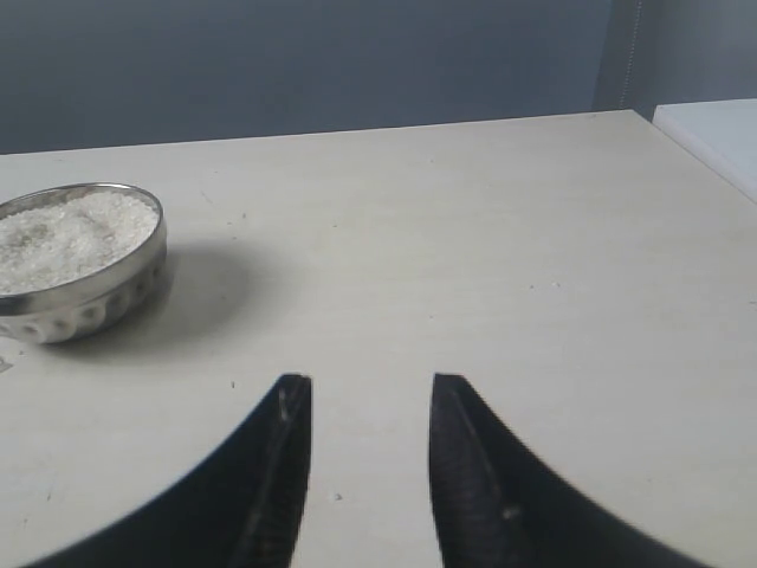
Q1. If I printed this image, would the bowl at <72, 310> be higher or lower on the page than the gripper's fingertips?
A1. higher

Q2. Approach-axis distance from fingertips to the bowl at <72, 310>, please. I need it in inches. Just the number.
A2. 8.7

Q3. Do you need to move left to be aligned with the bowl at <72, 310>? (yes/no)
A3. yes

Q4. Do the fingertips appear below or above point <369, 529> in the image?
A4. above

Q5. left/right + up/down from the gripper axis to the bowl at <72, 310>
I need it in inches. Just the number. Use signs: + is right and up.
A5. -7.1, -3.2

